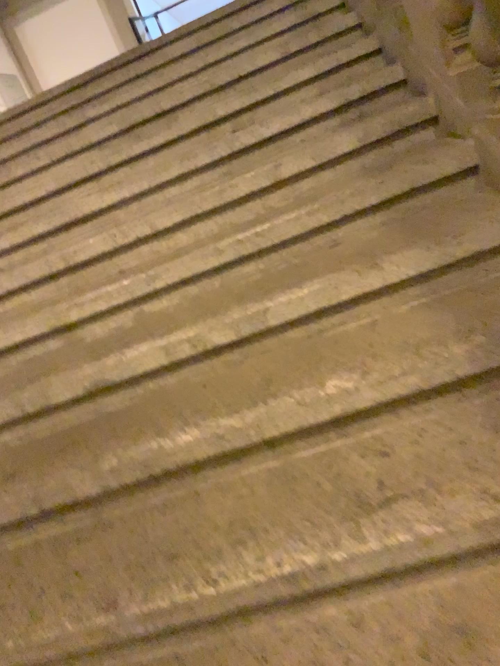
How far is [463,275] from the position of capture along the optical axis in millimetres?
1520

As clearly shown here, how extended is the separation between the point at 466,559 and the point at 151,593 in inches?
25.0

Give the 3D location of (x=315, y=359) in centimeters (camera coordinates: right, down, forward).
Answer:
(17, 9, 146)

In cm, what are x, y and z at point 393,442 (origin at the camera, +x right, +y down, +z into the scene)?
(33, 27, 127)

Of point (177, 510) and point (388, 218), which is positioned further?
point (388, 218)

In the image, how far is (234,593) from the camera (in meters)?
1.11

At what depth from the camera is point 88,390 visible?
68.7 inches

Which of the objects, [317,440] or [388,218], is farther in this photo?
[388,218]

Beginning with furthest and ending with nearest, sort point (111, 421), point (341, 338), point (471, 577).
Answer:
point (111, 421)
point (341, 338)
point (471, 577)

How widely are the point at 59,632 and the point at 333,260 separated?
121 cm

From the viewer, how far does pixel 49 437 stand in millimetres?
1658

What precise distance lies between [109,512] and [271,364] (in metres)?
0.58

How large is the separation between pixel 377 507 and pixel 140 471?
0.62 metres

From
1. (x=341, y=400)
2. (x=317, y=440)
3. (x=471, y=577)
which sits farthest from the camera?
(x=317, y=440)

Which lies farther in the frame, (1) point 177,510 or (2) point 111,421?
(2) point 111,421

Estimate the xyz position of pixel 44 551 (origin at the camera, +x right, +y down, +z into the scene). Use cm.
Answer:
(-52, 57, 141)

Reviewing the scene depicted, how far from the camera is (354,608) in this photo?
1079mm

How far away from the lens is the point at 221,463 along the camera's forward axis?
4.74 ft

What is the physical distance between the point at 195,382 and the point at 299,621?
700 millimetres

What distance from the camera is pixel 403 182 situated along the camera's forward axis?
181 cm

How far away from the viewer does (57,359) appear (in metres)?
1.84

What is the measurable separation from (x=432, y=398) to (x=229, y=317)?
0.64 m

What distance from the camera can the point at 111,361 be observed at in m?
1.76
